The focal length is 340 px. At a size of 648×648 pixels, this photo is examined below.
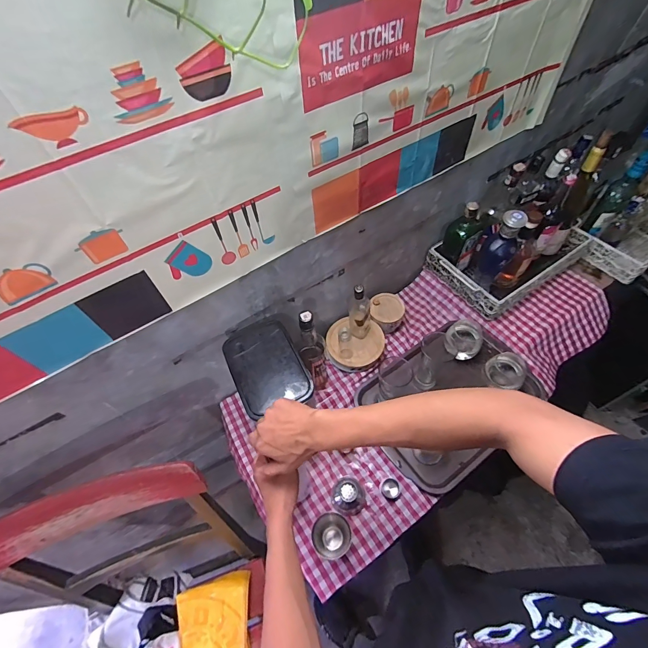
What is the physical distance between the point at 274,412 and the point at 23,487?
0.612m

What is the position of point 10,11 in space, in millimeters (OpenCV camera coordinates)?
(-265, -264, 283)

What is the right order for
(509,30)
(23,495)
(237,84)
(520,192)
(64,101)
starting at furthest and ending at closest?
(520,192), (23,495), (509,30), (237,84), (64,101)

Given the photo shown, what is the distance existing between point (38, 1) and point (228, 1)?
0.176m

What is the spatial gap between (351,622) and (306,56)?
1.468m

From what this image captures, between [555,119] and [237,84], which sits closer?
[237,84]

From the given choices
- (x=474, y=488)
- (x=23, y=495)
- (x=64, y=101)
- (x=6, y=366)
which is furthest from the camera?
(x=474, y=488)

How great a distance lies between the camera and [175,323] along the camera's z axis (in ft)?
2.052

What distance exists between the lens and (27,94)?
32.3 cm

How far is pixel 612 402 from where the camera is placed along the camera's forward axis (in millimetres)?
1403

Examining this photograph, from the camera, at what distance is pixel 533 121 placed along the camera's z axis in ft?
2.821

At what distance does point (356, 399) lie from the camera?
2.809 feet

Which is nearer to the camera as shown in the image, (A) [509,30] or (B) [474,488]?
(A) [509,30]

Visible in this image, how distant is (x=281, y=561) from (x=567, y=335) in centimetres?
90.8

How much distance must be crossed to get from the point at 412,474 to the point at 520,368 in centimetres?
36.1

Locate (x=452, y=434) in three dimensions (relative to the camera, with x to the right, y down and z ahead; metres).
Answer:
(0.139, 0.120, 0.373)

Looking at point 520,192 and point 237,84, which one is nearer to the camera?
point 237,84

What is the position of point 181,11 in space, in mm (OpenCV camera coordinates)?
(-143, -314, 338)

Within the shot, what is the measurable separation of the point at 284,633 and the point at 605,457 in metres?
0.361

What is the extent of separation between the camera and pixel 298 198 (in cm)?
59.8

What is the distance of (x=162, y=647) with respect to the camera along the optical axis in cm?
78.6

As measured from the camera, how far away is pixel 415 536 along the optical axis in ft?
4.332

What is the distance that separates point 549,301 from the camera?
948mm
